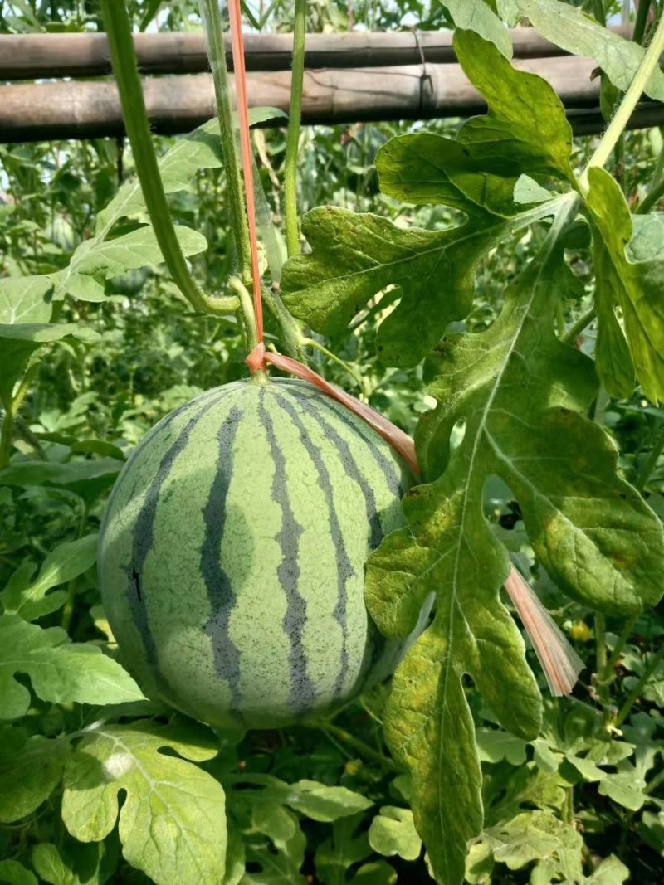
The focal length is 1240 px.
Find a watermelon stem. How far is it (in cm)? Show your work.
Position in the image: (249, 323)
Edges: (238, 277), (261, 381)
Size in the image = √((261 − 238)² + (381 − 277)²) = 107 px
Real size ≈ 6.4 cm
Depth = focal length × real size ÷ size in the image = 1240 × 6.4 ÷ 107 = 74.2 cm
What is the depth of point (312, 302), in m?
0.716
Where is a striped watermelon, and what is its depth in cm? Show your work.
Position in the image: (250, 555)
Edges: (223, 725), (279, 380)
Size in the image = √((279 − 223)² + (725 − 380)²) = 350 px
Real size ≈ 19.4 cm
Depth = focal length × real size ÷ size in the image = 1240 × 19.4 ÷ 350 = 68.7 cm
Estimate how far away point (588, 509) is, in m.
0.642
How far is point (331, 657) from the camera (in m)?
0.686
